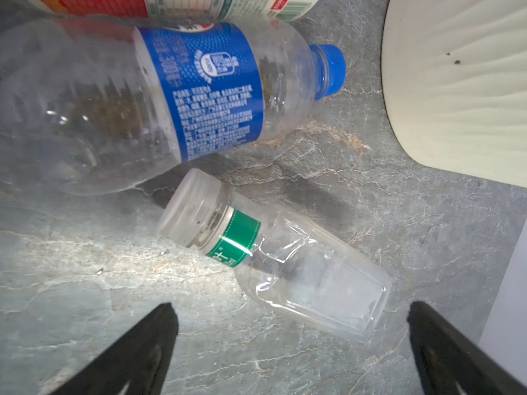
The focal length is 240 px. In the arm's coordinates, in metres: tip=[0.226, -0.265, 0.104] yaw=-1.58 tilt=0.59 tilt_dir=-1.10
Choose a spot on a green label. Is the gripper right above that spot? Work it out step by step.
Green label: at (232, 248)
Going straight down, the gripper lands at: (240, 261)
Offset right in the image ~ -0.004 m
Offset up in the image ~ 0.009 m
Image right, in the arm's axes = (cos(yaw), sin(yaw)) = (cos(-1.58), sin(-1.58)) = (-0.009, -1.000)
Image up, in the arm's axes = (-sin(yaw), cos(yaw)) = (1.000, -0.009)
Move = offset right * image right + offset up * image up = -0.004 * (-0.009, -1.000) + 0.009 * (1.000, -0.009) = (0.009, 0.004) m
Goal = tip + move = (0.226, -0.265) + (0.009, 0.004) = (0.235, -0.261) m
Distance to move = sqrt(0.009**2 + 0.004**2) = 0.010 m
Lined up (within 0.02 m)? 0.010 < 0.02, so yes
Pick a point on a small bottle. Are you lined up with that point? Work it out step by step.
Small bottle: at (299, 271)
Going straight down, the gripper lands at: (240, 261)
Offset right in the image ~ 0.035 m
Offset up in the image ~ -0.012 m
Image right, in the arm's axes = (cos(yaw), sin(yaw)) = (cos(-1.58), sin(-1.58)) = (-0.009, -1.000)
Image up, in the arm's axes = (-sin(yaw), cos(yaw)) = (1.000, -0.009)
Move = offset right * image right + offset up * image up = 0.035 * (-0.009, -1.000) + (-0.012) * (1.000, -0.009) = (-0.012, -0.035) m
Goal = tip + move = (0.226, -0.265) + (-0.012, -0.035) = (0.214, -0.300) m
Distance to move = sqrt((-0.012)**2 + (-0.035)**2) = 0.037 m
Lined up (within 0.02 m)? 0.037 >= 0.02, so no
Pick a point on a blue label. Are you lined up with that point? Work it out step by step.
Blue label: at (204, 63)
Going straight down, the gripper lands at: (240, 261)
Offset right in the image ~ -0.017 m
Offset up in the image ~ 0.094 m
Image right, in the arm's axes = (cos(yaw), sin(yaw)) = (cos(-1.58), sin(-1.58)) = (-0.009, -1.000)
Image up, in the arm's axes = (-sin(yaw), cos(yaw)) = (1.000, -0.009)
Move = offset right * image right + offset up * image up = -0.017 * (-0.009, -1.000) + 0.094 * (1.000, -0.009) = (0.094, 0.016) m
Goal = tip + move = (0.226, -0.265) + (0.094, 0.016) = (0.320, -0.249) m
Distance to move = sqrt(0.094**2 + 0.016**2) = 0.095 m
Lined up (within 0.02 m)? 0.095 >= 0.02, so no
